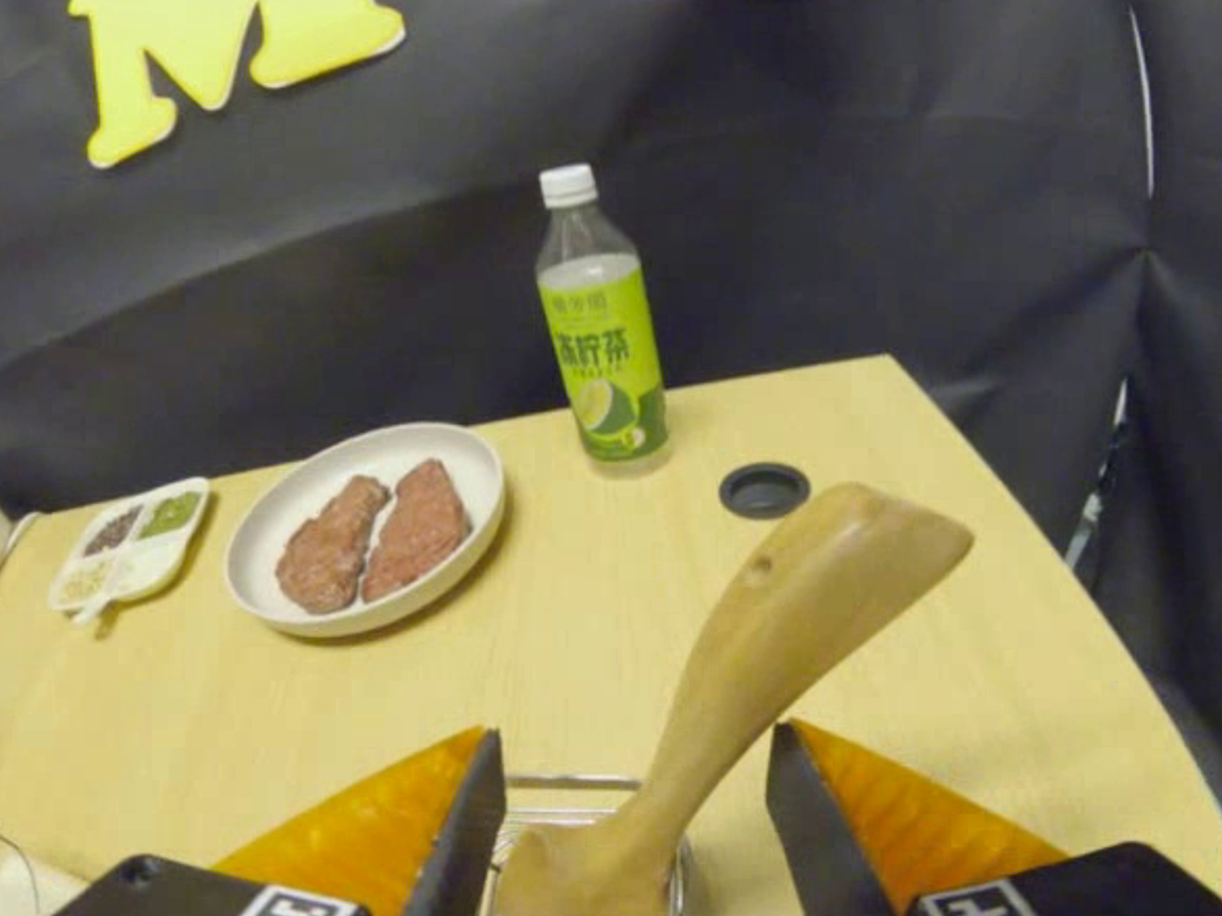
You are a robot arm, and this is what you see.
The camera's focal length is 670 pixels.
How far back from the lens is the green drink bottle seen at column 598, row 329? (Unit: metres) 0.37 m
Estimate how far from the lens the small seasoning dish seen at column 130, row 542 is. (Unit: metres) 0.46 m
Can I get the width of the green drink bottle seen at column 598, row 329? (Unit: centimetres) 6 cm
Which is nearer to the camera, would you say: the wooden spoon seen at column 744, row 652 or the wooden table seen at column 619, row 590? the wooden spoon
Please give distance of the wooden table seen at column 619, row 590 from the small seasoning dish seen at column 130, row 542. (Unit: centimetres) 44 cm
